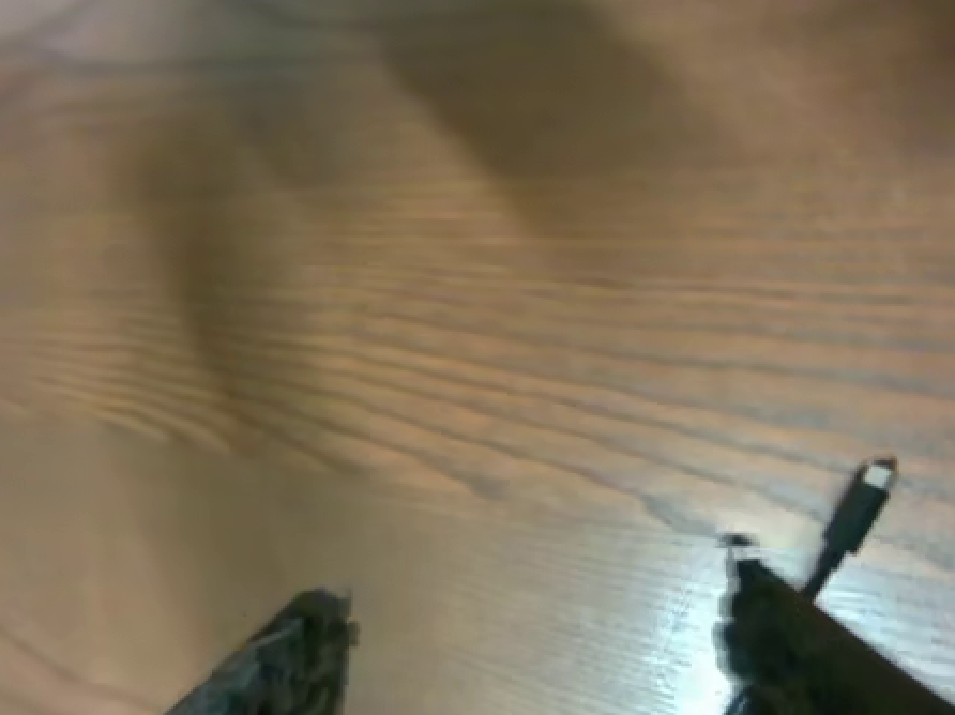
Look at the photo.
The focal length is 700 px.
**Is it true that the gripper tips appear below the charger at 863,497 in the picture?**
yes

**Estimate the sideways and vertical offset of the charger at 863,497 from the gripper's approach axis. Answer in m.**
right: 0.111 meters, down: 0.055 meters

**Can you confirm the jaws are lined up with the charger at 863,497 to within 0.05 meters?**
no

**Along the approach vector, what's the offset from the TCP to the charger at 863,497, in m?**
around 0.115 meters

